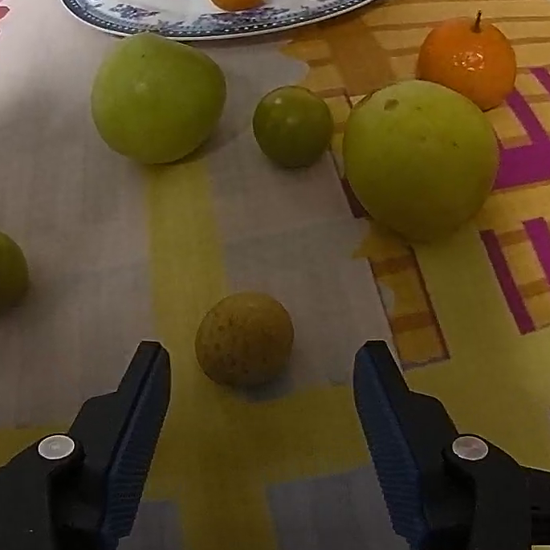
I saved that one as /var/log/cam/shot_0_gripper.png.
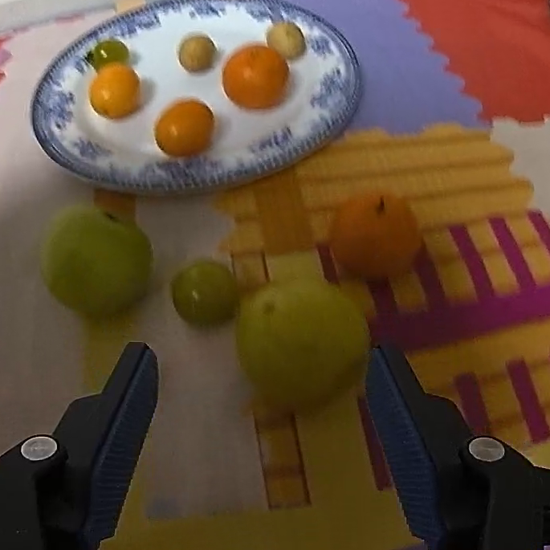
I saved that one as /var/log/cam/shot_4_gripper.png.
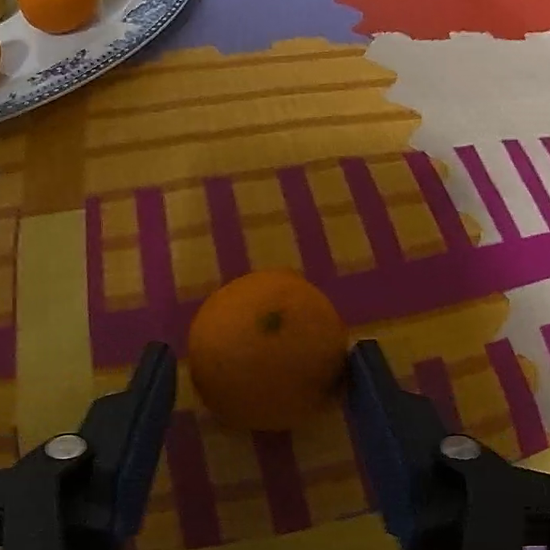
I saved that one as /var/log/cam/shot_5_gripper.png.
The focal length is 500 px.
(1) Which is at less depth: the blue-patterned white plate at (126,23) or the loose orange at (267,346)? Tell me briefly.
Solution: The loose orange is in front.
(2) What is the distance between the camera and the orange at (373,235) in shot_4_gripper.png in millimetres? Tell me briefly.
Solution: It's about 205 millimetres away.
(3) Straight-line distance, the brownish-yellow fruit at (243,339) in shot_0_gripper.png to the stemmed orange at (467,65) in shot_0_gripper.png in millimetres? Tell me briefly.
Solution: It's about 132 millimetres.
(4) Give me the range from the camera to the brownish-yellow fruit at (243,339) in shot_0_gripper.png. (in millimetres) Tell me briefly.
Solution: The camera is 127 millimetres from the brownish-yellow fruit at (243,339) in shot_0_gripper.png.
